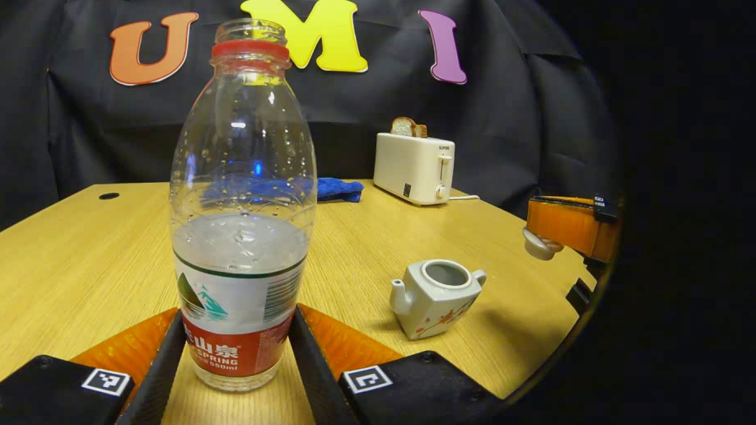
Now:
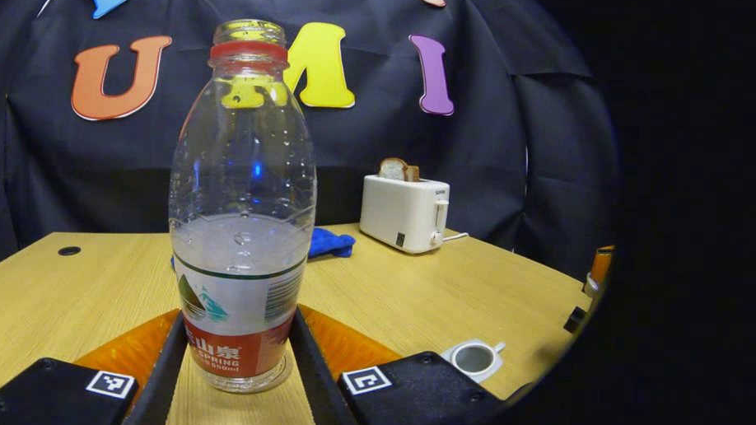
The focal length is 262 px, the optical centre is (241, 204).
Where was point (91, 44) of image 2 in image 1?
[124, 22]
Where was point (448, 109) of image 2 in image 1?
[460, 79]
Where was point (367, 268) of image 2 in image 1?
[377, 214]
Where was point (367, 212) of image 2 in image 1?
[379, 168]
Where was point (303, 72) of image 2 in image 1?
[318, 41]
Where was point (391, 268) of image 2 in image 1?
[400, 217]
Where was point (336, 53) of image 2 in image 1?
[349, 25]
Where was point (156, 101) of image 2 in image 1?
[187, 67]
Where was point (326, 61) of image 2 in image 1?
[340, 31]
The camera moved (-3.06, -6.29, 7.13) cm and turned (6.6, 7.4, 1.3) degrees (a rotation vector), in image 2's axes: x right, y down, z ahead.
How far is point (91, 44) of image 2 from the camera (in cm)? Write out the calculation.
In image 1: (124, 22)
Lens distortion: too large to triangulate
Estimated depth ~ 52.2 cm
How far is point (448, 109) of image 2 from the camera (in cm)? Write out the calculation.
In image 1: (460, 79)
Lens distortion: too large to triangulate
Estimated depth ~ 56.0 cm
